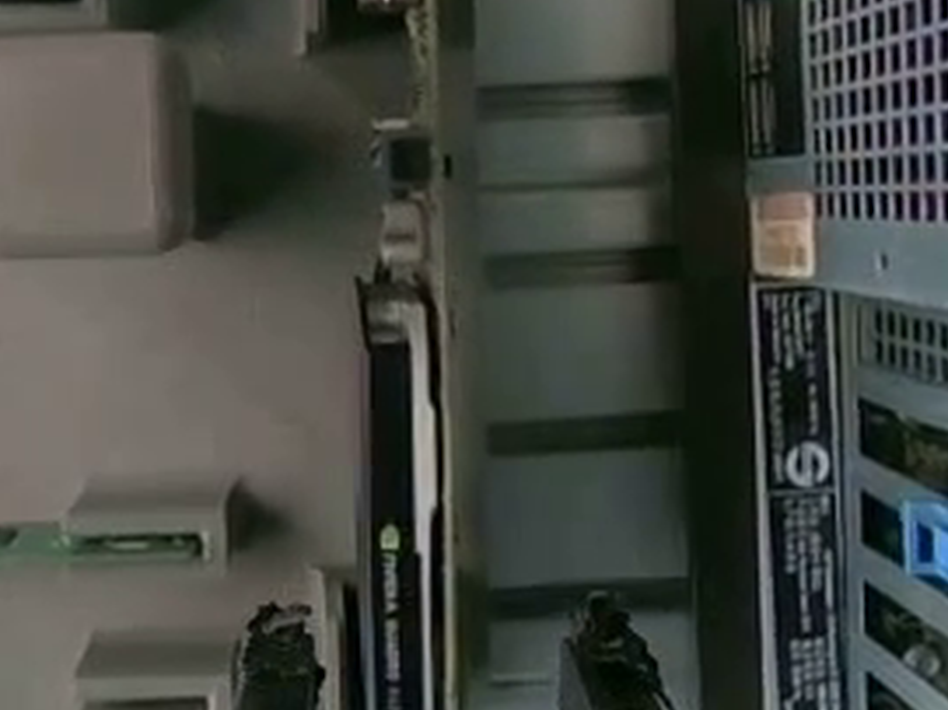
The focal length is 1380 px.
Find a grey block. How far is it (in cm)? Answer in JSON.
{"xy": [75, 120], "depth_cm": 17.8}
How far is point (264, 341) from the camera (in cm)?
32.1
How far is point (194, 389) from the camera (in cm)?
32.1
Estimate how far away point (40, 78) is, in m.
0.18
